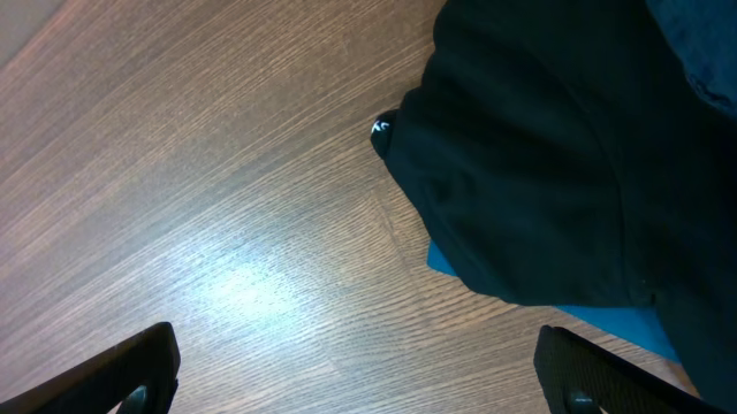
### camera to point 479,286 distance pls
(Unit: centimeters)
20.5 centimeters.

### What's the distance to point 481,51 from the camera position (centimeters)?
20.2 centimeters.

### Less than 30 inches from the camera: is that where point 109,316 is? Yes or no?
Yes.

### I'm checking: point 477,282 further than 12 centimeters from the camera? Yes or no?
Yes.

